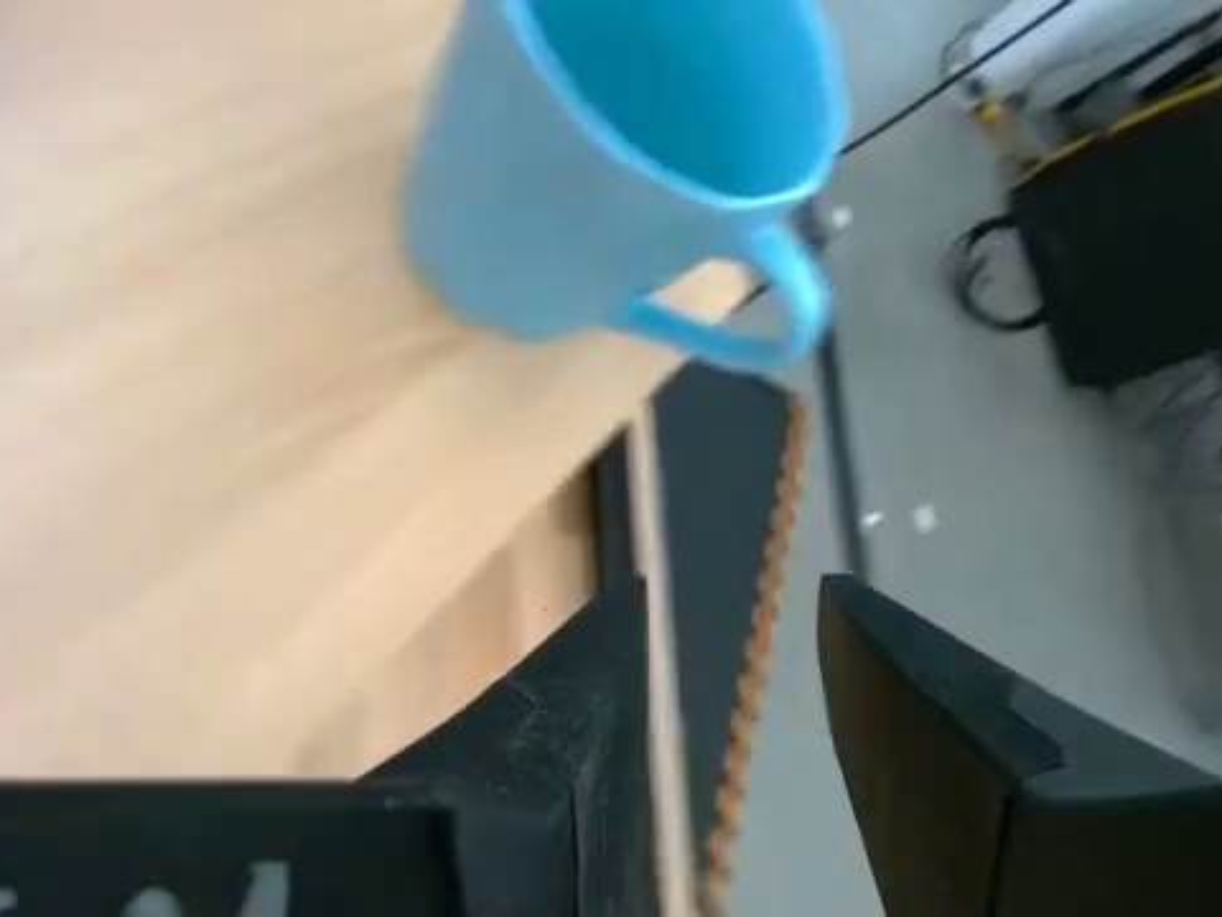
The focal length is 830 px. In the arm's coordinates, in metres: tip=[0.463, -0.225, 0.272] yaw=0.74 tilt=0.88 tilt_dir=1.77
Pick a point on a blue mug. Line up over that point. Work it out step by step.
Blue mug: at (637, 118)
Spot straight below the gripper: (445, 684)
Gap right in the image ≈ 0.021 m
Gap up in the image ≈ 0.150 m
Image right, in the arm's axes = (cos(yaw), sin(yaw)) = (cos(0.74), sin(0.74)) = (0.738, 0.674)
Image up, in the arm's axes = (-sin(yaw), cos(yaw)) = (-0.674, 0.738)
Move = gap right × image right + gap up × image up = 0.021 × (0.738, 0.674) + 0.150 × (-0.674, 0.738) = (-0.086, 0.125) m
Target = tip + move = (0.463, -0.225) + (-0.086, 0.125) = (0.377, -0.100) m
Distance to move = √((-0.086)² + 0.125²) = 0.152 m
Lined up to begin with (within 0.02 m)? 0.152 ≥ 0.02, so no
